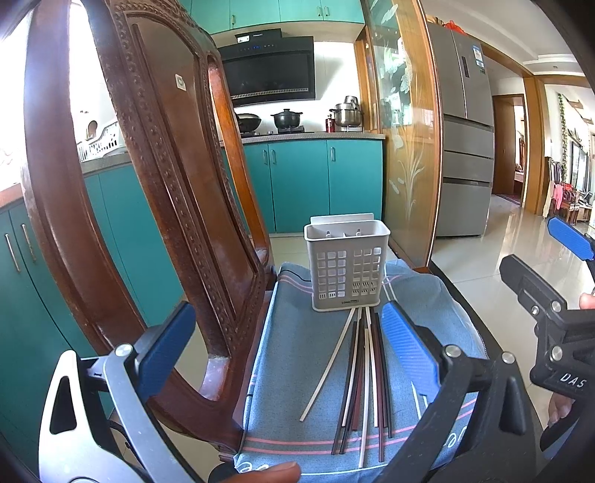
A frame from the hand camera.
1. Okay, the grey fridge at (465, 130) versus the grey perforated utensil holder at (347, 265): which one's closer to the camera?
I'd say the grey perforated utensil holder.
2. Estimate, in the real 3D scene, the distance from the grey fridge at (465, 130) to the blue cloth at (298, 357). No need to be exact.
I'd say 75 in.
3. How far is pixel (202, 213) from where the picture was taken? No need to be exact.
10 in from the camera.
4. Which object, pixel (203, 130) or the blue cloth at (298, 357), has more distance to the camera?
The blue cloth at (298, 357) is further.
